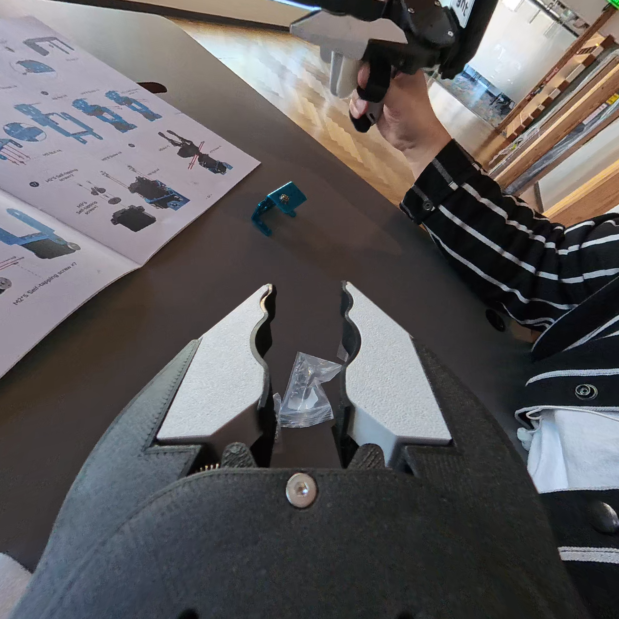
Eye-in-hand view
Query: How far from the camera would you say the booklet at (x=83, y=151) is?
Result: ~8.9 inches
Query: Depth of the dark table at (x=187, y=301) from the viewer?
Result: ~7.8 inches
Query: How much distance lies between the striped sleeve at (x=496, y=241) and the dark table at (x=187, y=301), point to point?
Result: ~14.5 inches
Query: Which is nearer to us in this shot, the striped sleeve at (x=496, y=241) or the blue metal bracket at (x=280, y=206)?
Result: the blue metal bracket
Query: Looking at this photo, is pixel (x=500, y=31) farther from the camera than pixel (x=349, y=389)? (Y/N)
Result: Y
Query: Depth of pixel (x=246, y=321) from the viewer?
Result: ~4.1 inches
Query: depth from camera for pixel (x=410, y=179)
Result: ~126.4 inches
